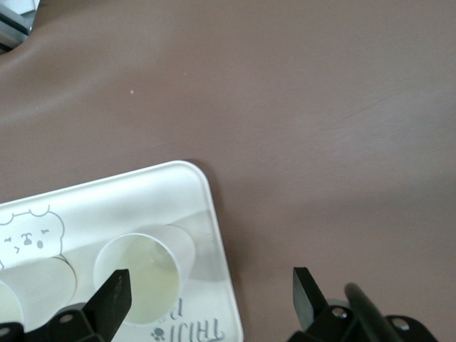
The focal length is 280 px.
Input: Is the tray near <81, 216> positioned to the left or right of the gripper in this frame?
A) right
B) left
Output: B
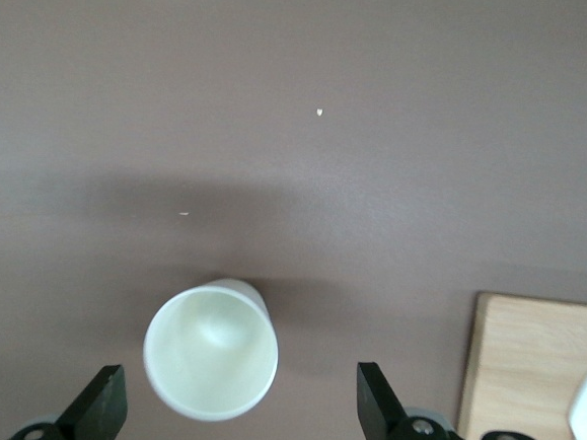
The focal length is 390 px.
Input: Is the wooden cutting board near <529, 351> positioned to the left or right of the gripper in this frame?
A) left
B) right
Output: B
